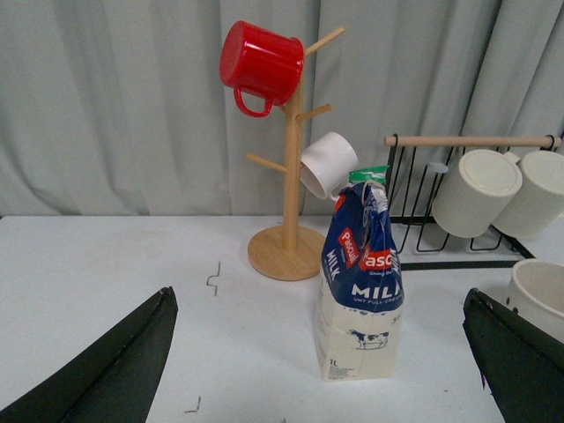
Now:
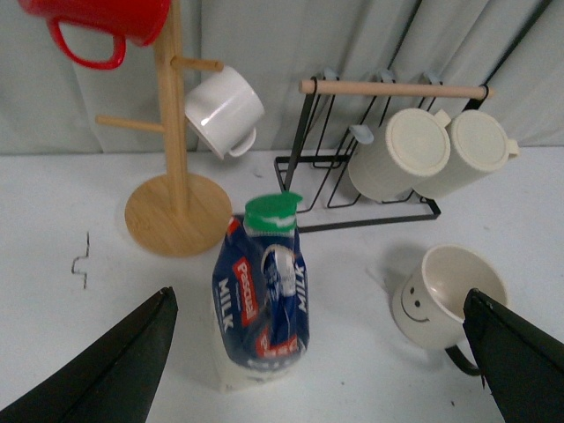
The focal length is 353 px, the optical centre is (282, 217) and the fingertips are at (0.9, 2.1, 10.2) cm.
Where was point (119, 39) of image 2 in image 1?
[269, 100]
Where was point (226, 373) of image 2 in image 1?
[331, 340]
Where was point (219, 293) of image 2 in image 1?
[328, 260]
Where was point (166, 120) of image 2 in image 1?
[288, 162]
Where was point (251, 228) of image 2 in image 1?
[353, 180]
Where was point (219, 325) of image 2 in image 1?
[327, 280]
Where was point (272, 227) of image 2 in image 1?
[368, 177]
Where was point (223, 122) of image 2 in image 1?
[328, 166]
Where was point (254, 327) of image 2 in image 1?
[357, 261]
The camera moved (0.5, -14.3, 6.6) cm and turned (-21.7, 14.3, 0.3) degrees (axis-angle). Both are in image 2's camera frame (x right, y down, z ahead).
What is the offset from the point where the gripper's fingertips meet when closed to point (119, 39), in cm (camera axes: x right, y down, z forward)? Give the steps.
Same point in image 1: (269, 100)
Lens distortion: small
Corrected for the turn = (269, 100) rotated by (21.7, -14.3, -0.3) degrees = (161, -91)
Disparity in y = -91 - 39 = -130 px
Pixels from centre = -91 - 217 = -308 px
Depth = (focal length * move down - pixels from centre * move ahead) / disparity = (353 * (-14.3) - (-308) * 6.6) / (-130) = (-5047.9 - (-2032.8)) / (-130) = -3015.1 / (-130) = 23.2 cm
Right of the camera = (x - centre x) * depth / focal length = (119 - 282) * 23.2 / 353 = -10.7 cm
Down from the camera = (y - centre y) * depth / focal length = (39 - 217) * 23.2 / 353 = -11.7 cm
Offset = (right, down, depth) - fingertips = (-10.7, -11.7, 23.2) - (0.9, 2.1, 10.2) = (-11.6, -13.8, 13.0) cm
Is that point where the fingertips would close? no
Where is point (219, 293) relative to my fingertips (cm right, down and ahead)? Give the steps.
Same point in image 1: (328, 260)
Lens distortion: small
Corrected for the turn = (328, 260) rotated by (21.7, -14.3, -0.3) degrees = (238, 123)
Disparity in y = 123 - 293 = -170 px
Pixels from centre = 123 - 217 = -94 px
Depth = (focal length * move down - pixels from centre * move ahead) / disparity = (353 * (-14.3) - (-94) * 6.6) / (-170) = (-5047.9 - (-620.4)) / (-170) = -4427.5 / (-170) = 26.0 cm
Right of the camera = (x - centre x) * depth / focal length = (219 - 282) * 26.0 / 353 = -4.6 cm
Down from the camera = (y - centre y) * depth / focal length = (293 - 217) * 26.0 / 353 = 5.6 cm
Offset = (right, down, depth) - fingertips = (-4.6, 5.6, 26.0) - (0.9, 2.1, 10.2) = (-5.5, 3.5, 15.8) cm
Is that point where the fingertips would close? no
